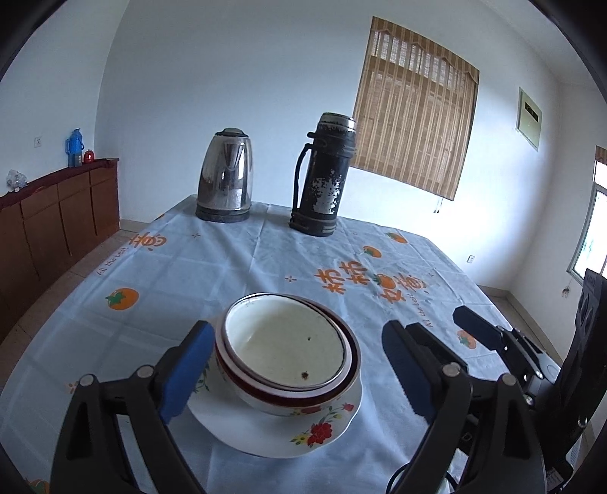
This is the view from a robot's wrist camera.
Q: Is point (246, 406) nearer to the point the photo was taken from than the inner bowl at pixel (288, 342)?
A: yes
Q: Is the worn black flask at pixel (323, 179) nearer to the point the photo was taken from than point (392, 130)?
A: yes
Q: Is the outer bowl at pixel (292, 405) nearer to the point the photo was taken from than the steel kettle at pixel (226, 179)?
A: yes
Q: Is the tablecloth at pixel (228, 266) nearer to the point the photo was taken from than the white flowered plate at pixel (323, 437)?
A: no
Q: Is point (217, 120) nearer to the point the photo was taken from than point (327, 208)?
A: no
